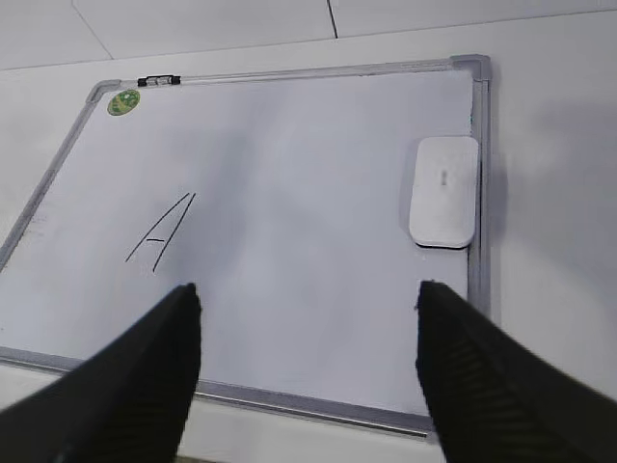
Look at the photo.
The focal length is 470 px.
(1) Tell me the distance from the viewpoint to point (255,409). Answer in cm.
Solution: The depth is 43.2 centimeters.
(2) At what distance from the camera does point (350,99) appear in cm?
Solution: Depth: 62.0 centimeters.
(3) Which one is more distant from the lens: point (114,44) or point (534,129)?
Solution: Point (114,44), by depth.
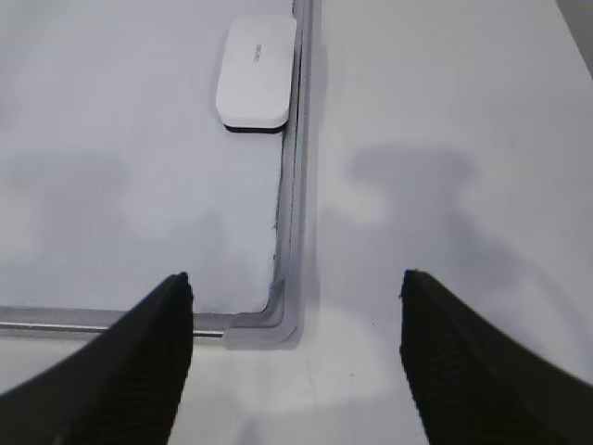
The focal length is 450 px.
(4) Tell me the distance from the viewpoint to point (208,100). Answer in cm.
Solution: The depth is 40.6 centimeters.
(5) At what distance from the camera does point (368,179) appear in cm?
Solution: Depth: 35.8 centimeters.
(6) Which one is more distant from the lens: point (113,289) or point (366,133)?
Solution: Point (366,133), by depth.
